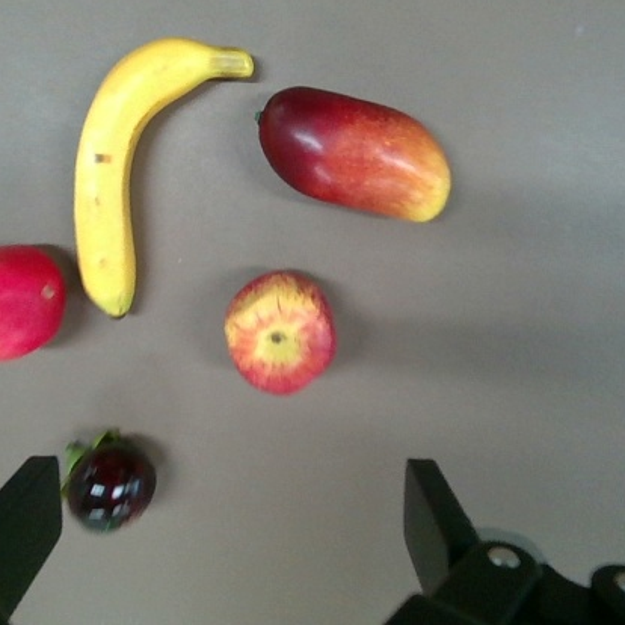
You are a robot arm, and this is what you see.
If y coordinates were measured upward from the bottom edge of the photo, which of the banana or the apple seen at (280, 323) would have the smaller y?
the apple
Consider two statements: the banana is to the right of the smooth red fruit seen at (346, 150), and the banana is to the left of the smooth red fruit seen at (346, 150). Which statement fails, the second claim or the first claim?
the first claim
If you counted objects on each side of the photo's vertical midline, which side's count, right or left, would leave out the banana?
right
